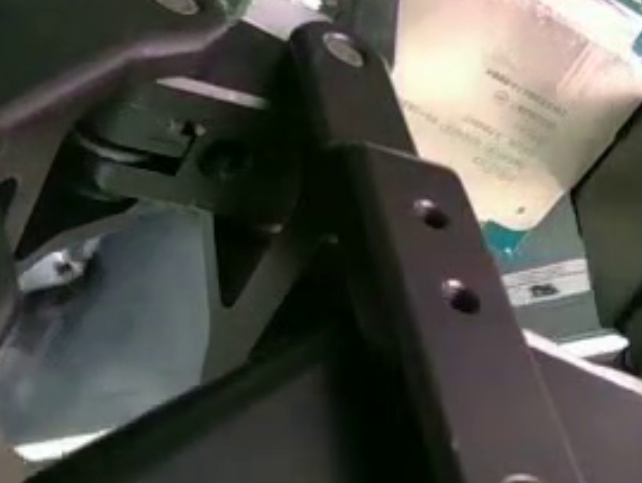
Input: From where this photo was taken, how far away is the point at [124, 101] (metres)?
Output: 0.100 metres
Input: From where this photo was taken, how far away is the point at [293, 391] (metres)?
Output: 0.073 metres
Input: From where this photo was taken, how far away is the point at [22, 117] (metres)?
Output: 0.084 metres
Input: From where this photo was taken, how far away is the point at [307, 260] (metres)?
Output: 0.091 metres
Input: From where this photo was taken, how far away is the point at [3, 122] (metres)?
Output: 0.081 metres
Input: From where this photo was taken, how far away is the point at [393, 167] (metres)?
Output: 0.089 metres
